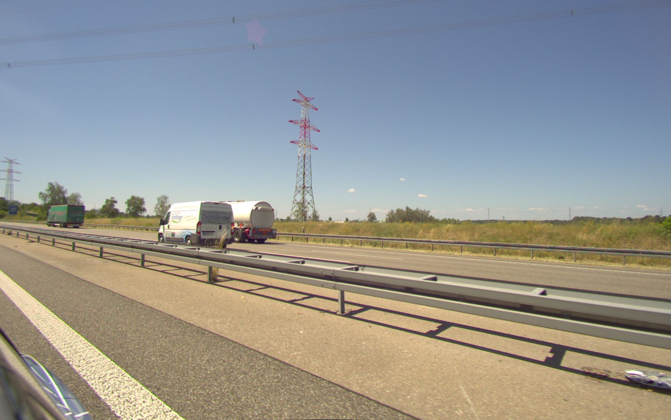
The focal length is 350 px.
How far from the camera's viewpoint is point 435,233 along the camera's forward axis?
27081mm

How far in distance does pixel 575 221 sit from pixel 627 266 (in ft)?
23.3

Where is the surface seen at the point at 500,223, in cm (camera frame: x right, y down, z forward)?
(1256, 106, 2572)

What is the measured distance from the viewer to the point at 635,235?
64.6ft

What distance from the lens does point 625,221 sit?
836 inches

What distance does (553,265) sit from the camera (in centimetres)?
1532

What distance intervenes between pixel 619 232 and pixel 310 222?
26.5 metres

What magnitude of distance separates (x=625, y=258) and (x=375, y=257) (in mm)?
13484

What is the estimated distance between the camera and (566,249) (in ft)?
60.2

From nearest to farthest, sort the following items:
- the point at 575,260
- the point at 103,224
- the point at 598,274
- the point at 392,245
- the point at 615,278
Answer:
the point at 615,278, the point at 598,274, the point at 575,260, the point at 392,245, the point at 103,224

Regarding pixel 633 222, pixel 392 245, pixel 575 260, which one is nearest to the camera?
pixel 575 260

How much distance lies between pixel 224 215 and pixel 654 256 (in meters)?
21.2

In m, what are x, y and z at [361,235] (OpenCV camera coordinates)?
(2.84, 2.28, 31.37)

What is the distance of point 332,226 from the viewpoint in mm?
35260

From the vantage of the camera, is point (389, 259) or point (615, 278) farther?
point (389, 259)

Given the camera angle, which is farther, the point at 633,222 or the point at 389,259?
the point at 633,222

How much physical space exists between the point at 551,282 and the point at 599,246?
11.3m

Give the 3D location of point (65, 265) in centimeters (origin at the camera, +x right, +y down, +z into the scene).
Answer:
(-815, 168, 1072)

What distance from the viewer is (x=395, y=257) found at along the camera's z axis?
1677 centimetres

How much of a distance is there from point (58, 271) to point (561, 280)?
13666 millimetres

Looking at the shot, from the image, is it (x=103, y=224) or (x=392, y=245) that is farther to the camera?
(x=103, y=224)

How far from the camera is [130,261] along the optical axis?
11951mm

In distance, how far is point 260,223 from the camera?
16237mm
